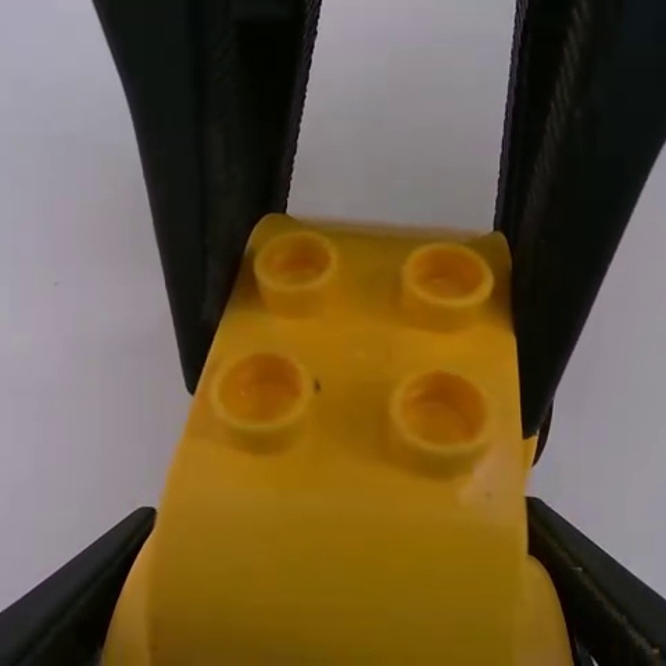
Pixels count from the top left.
Q: Please report the up or down distance, in the wrist camera image, between the gripper's pointing line and the yellow block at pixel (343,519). (Unit: inches)
A: Up by 1.3 inches.
Q: Let me know the depth of the yellow block. (Unit: inches)
A: 2.1 inches.
